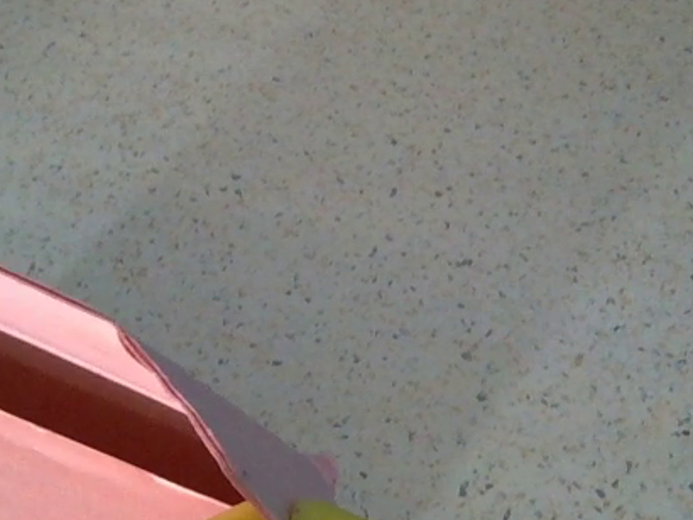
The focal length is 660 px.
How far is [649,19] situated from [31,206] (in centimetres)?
35.1

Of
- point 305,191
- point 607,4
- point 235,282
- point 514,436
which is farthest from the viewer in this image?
point 607,4

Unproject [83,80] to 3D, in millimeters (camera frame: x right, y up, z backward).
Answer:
(-135, 93, -332)

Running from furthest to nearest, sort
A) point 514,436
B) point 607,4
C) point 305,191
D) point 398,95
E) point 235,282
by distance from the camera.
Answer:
1. point 607,4
2. point 398,95
3. point 305,191
4. point 235,282
5. point 514,436

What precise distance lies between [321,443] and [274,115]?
0.554 ft

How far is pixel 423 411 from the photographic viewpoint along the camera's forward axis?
0.812ft

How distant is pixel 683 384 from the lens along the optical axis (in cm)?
26.5

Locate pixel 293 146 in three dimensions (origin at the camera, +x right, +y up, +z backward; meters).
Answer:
(-0.026, 0.054, -0.319)

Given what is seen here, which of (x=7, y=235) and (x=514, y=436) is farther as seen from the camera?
(x=7, y=235)

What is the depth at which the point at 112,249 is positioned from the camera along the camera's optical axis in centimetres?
27.5

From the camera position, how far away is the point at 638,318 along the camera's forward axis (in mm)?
281

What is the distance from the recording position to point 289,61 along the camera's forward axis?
1.158 ft

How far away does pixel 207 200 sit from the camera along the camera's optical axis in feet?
0.97

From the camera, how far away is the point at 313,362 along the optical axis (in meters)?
0.25

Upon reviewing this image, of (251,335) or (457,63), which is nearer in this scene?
(251,335)

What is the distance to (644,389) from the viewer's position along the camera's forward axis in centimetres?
26.2

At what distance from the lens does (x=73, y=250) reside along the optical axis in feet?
0.90

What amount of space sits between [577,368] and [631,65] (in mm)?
194

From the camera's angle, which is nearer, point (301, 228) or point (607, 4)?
point (301, 228)

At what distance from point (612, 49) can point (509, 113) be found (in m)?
0.08

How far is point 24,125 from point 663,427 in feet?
1.01

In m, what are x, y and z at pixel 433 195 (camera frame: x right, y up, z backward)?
(0.039, 0.029, -0.309)

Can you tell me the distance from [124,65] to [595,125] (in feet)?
0.80
